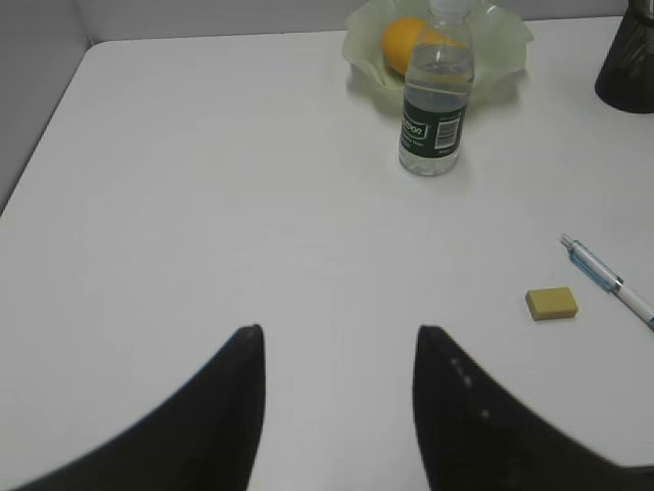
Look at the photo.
Which piece, right or left, would the yellow eraser at column 550, row 302 land in if the picture were sliced top to bottom at a point between the bottle at column 439, row 77 and the yellow eraser at column 550, row 302? -> Right
With pixel x increasing to the right, is the bottle at column 439, row 77's x-coordinate minus the image centre's x positive or negative? -> Positive
Which thirds line could the yellow eraser at column 550, row 302 reach without crossing the centre of the frame: right or left? -> Right
